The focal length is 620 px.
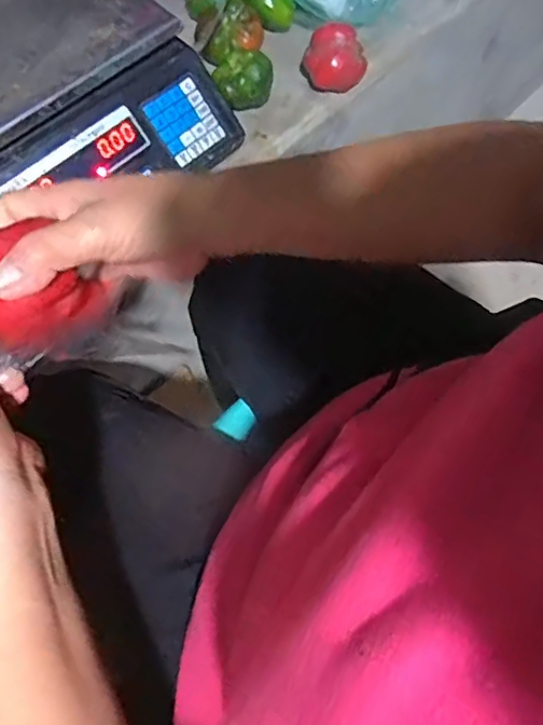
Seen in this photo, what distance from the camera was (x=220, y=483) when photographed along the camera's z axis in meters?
0.449

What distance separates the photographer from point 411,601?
194 mm

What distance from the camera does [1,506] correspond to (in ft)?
0.923

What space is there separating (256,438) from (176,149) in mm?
278

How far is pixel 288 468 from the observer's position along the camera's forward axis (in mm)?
351

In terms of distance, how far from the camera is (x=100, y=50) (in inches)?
20.30

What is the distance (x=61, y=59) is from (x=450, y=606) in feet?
1.711

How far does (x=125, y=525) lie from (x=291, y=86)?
0.473 m

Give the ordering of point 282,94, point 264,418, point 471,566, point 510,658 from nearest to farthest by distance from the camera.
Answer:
point 510,658, point 471,566, point 264,418, point 282,94

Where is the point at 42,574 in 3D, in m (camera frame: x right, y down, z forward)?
(-0.099, 0.090, 0.290)

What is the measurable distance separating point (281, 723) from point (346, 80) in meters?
0.588

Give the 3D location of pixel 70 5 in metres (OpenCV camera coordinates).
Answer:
(-0.183, -0.322, 0.531)

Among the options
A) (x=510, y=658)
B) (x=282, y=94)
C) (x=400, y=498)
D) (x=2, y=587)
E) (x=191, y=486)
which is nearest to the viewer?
(x=510, y=658)

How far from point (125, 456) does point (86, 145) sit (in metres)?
0.273

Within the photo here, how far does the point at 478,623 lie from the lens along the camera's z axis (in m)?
0.182

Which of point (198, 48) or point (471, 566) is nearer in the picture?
point (471, 566)

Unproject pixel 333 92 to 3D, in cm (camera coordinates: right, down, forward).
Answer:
(6.7, -29.4, 63.8)

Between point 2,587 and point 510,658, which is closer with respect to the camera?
point 510,658

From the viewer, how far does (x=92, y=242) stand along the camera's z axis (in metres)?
0.292

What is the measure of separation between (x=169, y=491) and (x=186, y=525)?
27 millimetres

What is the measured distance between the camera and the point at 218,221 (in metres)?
0.332

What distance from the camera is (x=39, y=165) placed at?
51.6cm

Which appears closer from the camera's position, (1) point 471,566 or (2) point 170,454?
(1) point 471,566
